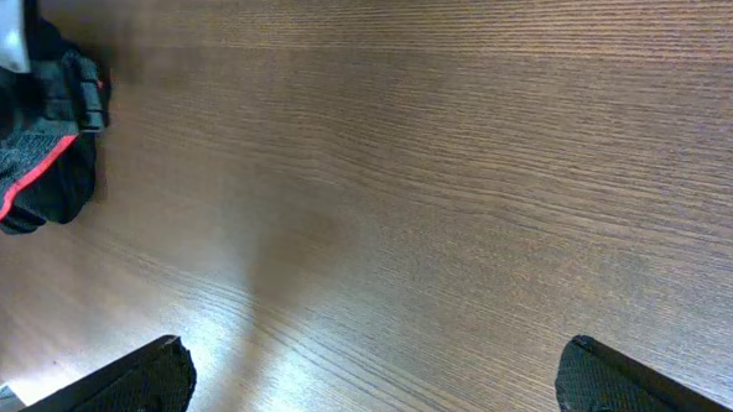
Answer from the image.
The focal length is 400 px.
From the camera, how far is the spot at (634, 53)? (Unit: centimetres)

Roughly 21.7 cm

Figure out whether the spot at (341, 267) or the spot at (31, 376) is nearer the camera.

The spot at (341, 267)

From the camera, how far is the spot at (443, 104)? (Unit: centimetres)

Roughly 27.7 cm

Say the depth of the spot at (489, 366). (Unit: centimetres)

Roughly 27.6 cm

how far away is the spot at (133, 407) from the camera in this shot
(Unit: centimetres)

Roughly 7.5 cm

